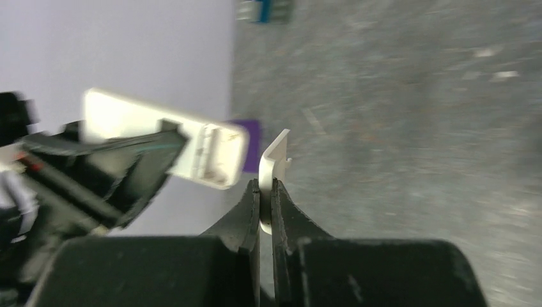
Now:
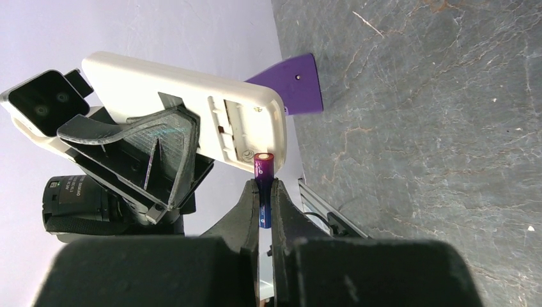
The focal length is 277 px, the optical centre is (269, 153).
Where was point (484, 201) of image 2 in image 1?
hidden
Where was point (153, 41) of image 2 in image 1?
[103, 58]
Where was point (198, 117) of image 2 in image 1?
moved
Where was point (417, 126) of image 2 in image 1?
[337, 214]
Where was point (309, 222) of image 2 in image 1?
on the gripper
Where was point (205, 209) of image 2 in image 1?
hidden
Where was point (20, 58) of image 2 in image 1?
out of view
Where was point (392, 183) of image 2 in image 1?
hidden
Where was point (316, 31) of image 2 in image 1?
[268, 106]
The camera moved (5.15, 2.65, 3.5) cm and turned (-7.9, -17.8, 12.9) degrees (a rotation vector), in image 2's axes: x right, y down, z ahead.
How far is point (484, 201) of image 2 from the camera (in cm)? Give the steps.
Same point in image 1: hidden, so can't triangulate
Depth by eye ~ 22.9 cm
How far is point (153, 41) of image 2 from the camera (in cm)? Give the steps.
Same point in image 1: (103, 58)
Lens distortion: small
With the camera's turn undone = (103, 58) rotated by (7.9, 17.8, -12.9) degrees = (180, 57)
Parallax in x = 180 - 153 = 27 px
Pixels from centre = 180 - 269 = -89 px
Depth = (focal length * move right - pixels from centre * move ahead) / parallax = (277 * 5.15 - (-89) * 3.5) / 27 = (1426.55 - (-311.5)) / 27 = 1738.05 / 27 = 64.4 cm
